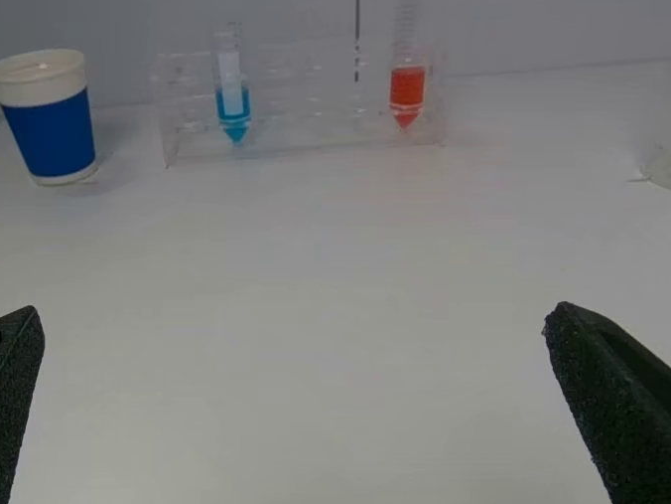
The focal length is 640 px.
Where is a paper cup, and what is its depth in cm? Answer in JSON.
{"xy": [35, 78], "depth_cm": 48.2}
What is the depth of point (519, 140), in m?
0.54
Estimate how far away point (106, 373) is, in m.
0.35
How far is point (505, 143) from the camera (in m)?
0.54
